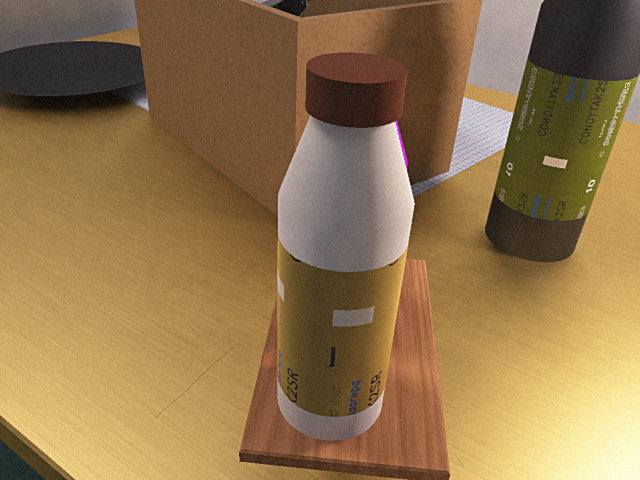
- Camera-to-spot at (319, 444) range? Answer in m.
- 0.225 m
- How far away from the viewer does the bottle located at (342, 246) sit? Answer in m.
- 0.173 m
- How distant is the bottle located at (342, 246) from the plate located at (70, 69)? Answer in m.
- 0.754 m
